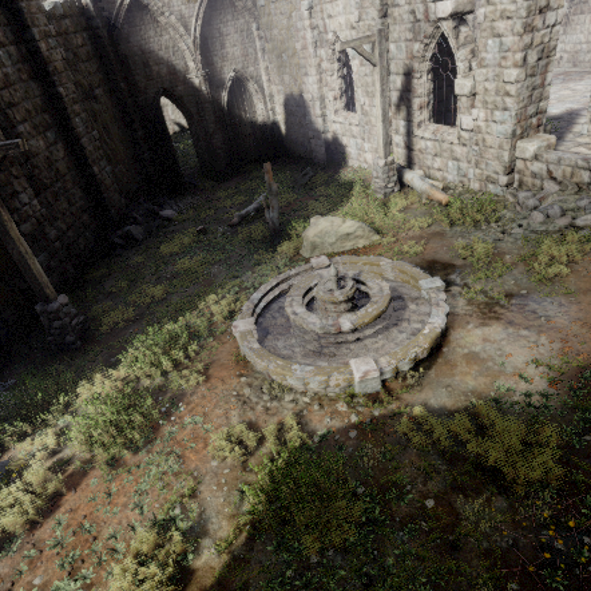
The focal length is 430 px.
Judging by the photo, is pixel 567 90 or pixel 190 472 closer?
pixel 190 472

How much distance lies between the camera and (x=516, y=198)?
11821 mm

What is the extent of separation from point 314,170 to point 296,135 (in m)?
3.80

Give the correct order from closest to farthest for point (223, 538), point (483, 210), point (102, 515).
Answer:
point (223, 538)
point (102, 515)
point (483, 210)

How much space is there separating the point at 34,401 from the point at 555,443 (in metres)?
8.95

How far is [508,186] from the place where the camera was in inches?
494

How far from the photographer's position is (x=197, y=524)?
5.63m

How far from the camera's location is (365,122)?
1702 cm

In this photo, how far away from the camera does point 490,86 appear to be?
11807 mm

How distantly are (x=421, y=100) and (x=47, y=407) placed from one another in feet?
46.6

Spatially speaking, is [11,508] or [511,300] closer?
[11,508]

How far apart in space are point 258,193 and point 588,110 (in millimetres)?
12287

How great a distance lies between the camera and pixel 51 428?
796cm

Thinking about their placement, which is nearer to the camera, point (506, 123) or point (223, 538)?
point (223, 538)

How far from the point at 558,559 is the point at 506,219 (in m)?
8.71

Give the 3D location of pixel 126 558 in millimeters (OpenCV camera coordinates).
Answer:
(-2175, 3390, 5273)

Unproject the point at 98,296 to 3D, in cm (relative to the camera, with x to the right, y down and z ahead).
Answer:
(-598, 7, 1296)

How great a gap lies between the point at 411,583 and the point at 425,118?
47.0ft

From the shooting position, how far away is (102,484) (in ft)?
21.4

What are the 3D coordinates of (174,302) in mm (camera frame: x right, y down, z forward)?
(-3169, 234, 11184)

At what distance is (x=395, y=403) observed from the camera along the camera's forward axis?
6.74 m

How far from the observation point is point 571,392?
20.5ft

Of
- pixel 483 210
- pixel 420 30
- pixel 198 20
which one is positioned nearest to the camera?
pixel 483 210
